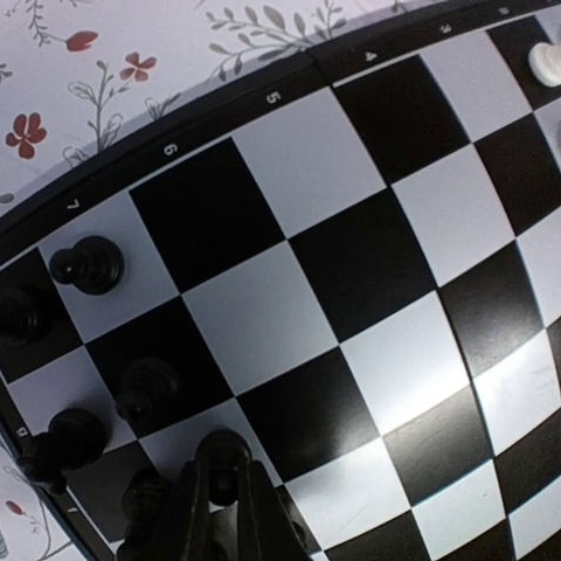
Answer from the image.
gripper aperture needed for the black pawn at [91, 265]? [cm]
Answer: Approx. 1.4cm.
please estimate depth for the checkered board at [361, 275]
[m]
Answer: Approx. 0.102m.
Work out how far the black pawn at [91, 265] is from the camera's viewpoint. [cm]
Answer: Approx. 9.5cm.
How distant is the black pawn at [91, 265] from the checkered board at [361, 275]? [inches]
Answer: Approx. 2.7in.
